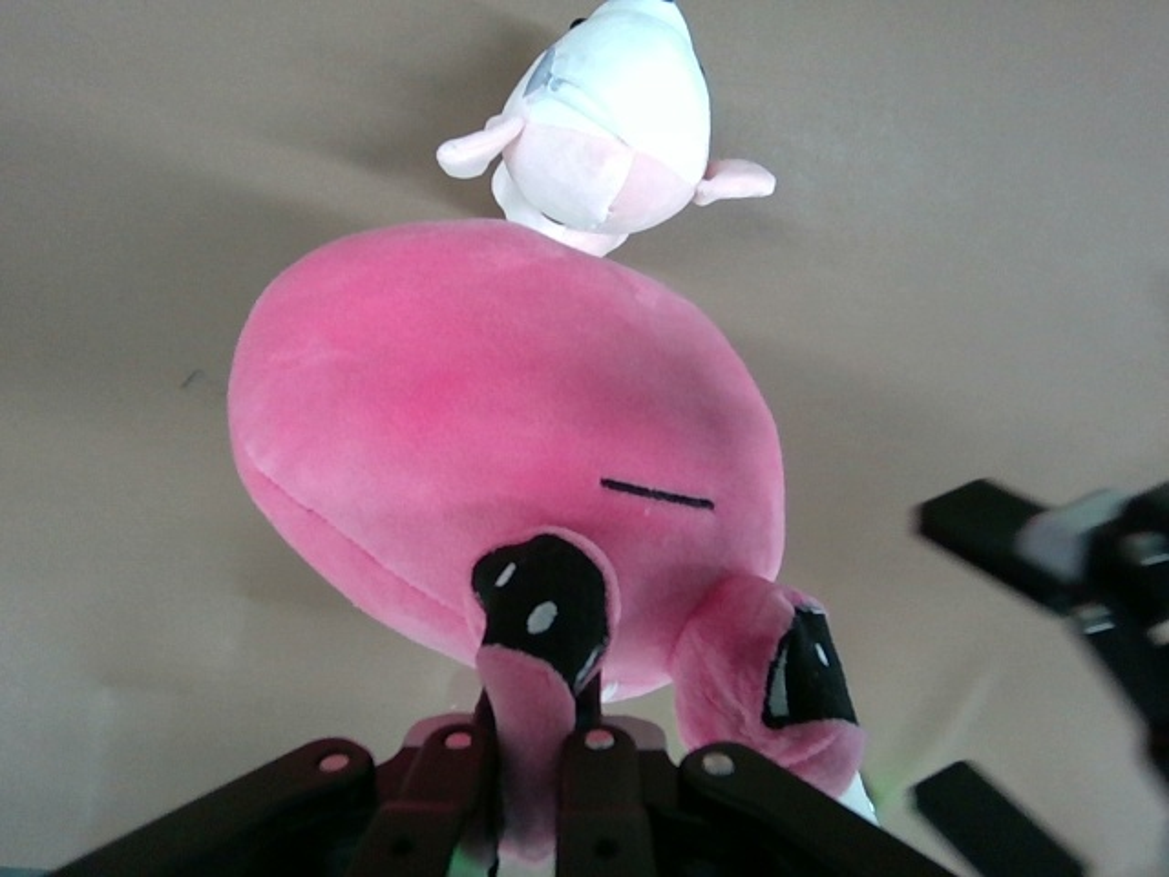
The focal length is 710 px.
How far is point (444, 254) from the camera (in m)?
0.196
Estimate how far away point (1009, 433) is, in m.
0.633
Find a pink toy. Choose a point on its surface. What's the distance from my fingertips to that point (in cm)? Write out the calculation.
Where the fingertips would meet: pixel (545, 714), depth ≈ 16.4 cm
Pink toy: pixel (517, 448), depth ≈ 17.5 cm
Forward = object depth - fingertip depth = 17.5 - 16.4 = 1.1 cm
Right of the fingertips ≈ -0.7 cm
Down from the fingertips ≈ -6.2 cm
Straight-line distance = √(forward² + right² + down²) = √(1.1² + (-0.7)² + (-6.2)²) = 6.3 cm
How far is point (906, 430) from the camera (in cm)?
61.1
